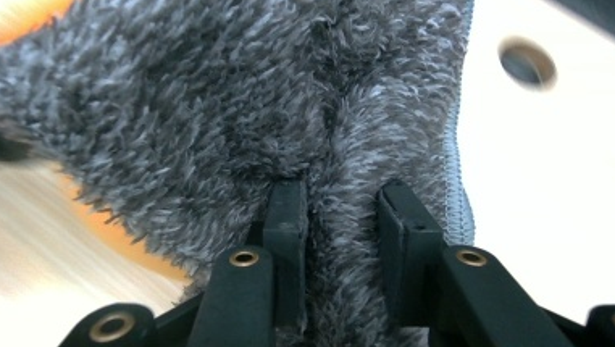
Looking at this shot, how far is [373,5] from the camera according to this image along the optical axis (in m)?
0.09

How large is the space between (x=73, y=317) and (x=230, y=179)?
0.15 m

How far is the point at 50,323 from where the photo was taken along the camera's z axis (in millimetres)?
174

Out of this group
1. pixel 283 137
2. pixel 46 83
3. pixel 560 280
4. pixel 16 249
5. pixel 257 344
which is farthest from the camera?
pixel 560 280

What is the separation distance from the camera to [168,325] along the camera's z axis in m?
0.06

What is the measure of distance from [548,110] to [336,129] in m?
0.25

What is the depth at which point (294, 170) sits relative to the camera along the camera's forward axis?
97 mm

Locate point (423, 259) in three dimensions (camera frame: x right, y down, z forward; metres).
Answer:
(0.025, 0.018, 0.074)

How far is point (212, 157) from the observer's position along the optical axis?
0.294 ft

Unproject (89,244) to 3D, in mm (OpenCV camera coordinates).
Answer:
(-120, 39, 191)

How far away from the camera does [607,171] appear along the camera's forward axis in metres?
0.26

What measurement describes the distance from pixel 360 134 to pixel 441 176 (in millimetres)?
32

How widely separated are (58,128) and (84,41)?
1.9 cm

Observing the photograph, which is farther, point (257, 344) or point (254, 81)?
point (254, 81)

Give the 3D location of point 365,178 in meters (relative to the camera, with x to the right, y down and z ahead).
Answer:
(0.015, 0.001, 0.093)

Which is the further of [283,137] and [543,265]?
[543,265]

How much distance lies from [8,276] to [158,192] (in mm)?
160

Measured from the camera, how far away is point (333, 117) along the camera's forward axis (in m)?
0.10

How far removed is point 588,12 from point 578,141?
140.7 cm

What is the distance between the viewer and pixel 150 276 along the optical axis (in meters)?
0.19

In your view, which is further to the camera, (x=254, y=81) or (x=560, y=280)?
(x=560, y=280)

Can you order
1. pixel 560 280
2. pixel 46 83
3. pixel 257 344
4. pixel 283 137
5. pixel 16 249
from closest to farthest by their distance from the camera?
pixel 257 344 < pixel 46 83 < pixel 283 137 < pixel 16 249 < pixel 560 280

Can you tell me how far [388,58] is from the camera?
9.6cm
